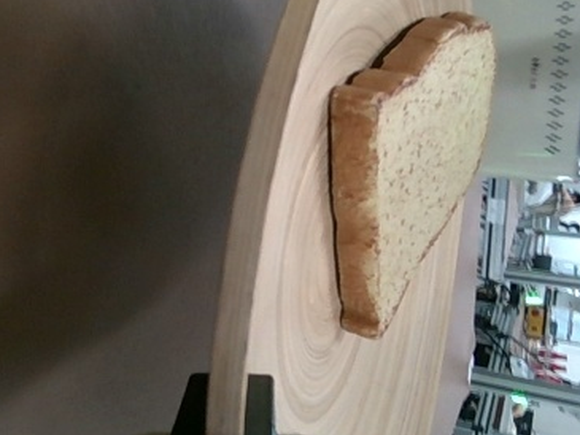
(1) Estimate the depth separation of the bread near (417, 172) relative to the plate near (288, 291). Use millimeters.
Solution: 48 mm
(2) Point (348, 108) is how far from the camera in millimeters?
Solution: 204 mm
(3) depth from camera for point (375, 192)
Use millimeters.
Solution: 219 mm
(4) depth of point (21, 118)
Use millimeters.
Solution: 192 mm
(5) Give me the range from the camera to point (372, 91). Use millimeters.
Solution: 207 mm
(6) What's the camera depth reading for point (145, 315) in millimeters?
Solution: 265 mm
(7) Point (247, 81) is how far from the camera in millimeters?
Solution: 328 mm
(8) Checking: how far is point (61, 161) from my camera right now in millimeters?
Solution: 210 mm
